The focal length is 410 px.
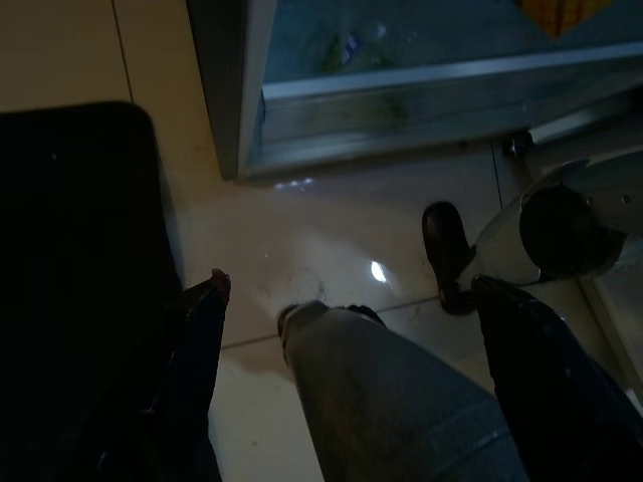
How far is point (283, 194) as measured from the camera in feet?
2.07

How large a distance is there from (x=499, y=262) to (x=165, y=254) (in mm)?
425

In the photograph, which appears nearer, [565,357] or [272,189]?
[565,357]

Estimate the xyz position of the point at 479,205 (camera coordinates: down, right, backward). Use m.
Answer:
(-0.059, 0.264, -0.697)

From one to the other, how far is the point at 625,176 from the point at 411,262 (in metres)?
0.39

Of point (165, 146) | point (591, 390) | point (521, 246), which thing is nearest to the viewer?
point (591, 390)

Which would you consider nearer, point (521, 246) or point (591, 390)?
point (591, 390)

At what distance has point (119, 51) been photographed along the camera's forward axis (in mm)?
597

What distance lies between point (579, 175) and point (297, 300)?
40.6 cm

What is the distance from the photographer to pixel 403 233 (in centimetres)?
66.6

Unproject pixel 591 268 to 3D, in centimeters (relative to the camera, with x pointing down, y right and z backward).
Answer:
(2.3, 21.7, -33.2)

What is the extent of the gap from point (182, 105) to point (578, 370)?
63.4 cm

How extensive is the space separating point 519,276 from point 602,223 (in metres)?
0.13

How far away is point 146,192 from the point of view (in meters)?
0.56

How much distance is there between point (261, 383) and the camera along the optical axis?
1.959 ft

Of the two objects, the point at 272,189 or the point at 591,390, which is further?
the point at 272,189

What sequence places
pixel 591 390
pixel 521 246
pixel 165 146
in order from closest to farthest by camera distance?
pixel 591 390
pixel 521 246
pixel 165 146

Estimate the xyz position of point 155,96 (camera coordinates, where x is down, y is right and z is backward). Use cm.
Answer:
(-21.1, -25.0, -60.0)

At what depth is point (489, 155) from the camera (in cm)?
71.2

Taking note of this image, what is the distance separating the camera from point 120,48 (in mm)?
599

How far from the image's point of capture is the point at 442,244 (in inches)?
25.92

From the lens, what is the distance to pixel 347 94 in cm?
40.8

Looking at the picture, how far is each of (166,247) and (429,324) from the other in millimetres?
416
